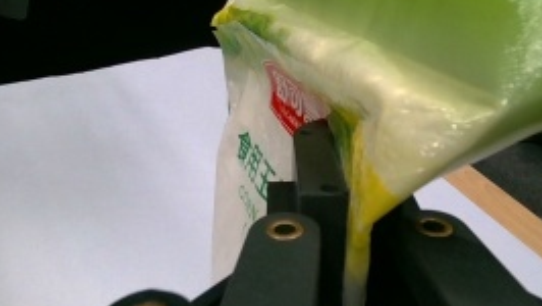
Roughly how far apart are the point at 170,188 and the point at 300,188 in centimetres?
37.6

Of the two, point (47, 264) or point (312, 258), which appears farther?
point (47, 264)

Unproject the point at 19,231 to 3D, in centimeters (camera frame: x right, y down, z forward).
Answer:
(-21.0, 6.5, 38.4)

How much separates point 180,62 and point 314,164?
21.90 inches

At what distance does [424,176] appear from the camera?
62 mm

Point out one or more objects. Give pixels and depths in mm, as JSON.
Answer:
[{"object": "bag", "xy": [432, 54], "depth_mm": 65}]

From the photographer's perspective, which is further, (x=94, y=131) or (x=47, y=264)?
(x=94, y=131)

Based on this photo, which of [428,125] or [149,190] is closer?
[428,125]

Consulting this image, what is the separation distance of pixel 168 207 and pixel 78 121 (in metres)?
0.161

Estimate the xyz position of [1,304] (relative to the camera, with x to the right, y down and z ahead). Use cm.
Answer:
(-19.5, 10.9, 33.7)

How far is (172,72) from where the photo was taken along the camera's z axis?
591 mm

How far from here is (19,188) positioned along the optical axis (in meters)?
0.418

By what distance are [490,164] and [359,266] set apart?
5.752 feet

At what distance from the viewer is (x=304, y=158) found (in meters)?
0.088

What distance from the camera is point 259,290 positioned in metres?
0.058

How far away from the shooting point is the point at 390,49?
2.90 inches

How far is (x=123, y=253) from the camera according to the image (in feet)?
1.242

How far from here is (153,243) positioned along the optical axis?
1.279 feet
